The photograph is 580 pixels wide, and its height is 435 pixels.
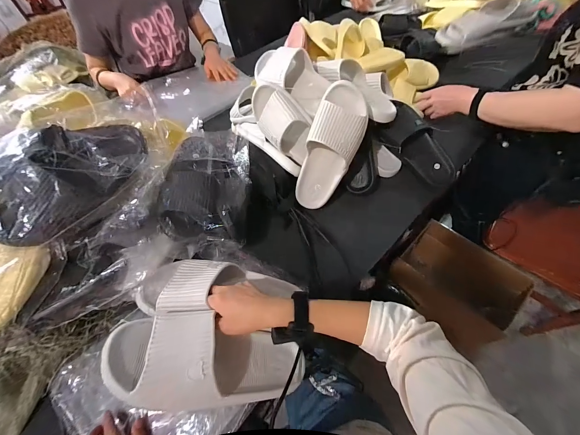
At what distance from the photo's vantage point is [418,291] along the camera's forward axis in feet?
4.17

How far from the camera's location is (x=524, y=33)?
0.84 meters

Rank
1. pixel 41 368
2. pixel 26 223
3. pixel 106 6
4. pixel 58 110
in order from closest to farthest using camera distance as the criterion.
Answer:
pixel 26 223
pixel 41 368
pixel 58 110
pixel 106 6

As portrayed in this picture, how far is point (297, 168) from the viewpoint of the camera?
24.66 inches

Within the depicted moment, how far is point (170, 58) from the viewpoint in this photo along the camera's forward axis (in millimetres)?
1028

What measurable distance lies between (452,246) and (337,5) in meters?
1.46

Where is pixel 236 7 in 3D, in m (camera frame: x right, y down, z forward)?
(-0.268, -1.048, 1.297)

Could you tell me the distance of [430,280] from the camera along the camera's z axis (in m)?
1.25

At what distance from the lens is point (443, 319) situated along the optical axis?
121.2cm

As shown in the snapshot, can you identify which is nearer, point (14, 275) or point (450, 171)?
point (14, 275)

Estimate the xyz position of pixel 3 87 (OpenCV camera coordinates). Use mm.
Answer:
(-1244, -563, 1127)

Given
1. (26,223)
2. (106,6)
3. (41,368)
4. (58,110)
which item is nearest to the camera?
(26,223)

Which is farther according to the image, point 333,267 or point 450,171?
point 450,171

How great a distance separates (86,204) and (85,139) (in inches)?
4.49

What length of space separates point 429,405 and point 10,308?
57.3cm

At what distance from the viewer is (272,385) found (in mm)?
398

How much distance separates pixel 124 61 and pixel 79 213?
34.69 inches

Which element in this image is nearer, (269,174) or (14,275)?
(14,275)

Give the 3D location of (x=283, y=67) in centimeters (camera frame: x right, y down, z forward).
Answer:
(-1.4, -33.4, 57.9)

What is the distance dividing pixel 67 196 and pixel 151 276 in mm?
185

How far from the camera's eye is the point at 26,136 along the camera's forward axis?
1.400ft

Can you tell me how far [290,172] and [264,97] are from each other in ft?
0.60

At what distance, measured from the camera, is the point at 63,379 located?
1.430 ft
